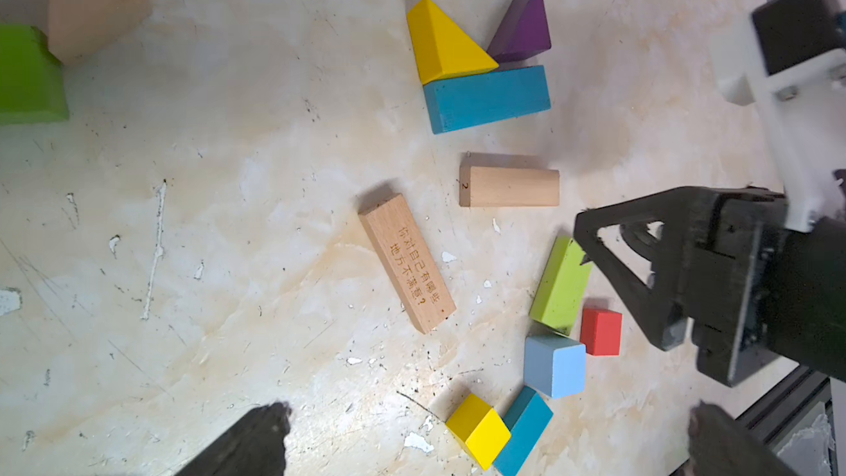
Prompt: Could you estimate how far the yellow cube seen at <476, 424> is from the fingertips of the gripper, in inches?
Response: 7.2

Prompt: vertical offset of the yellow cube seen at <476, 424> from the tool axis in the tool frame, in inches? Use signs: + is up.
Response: -5.8

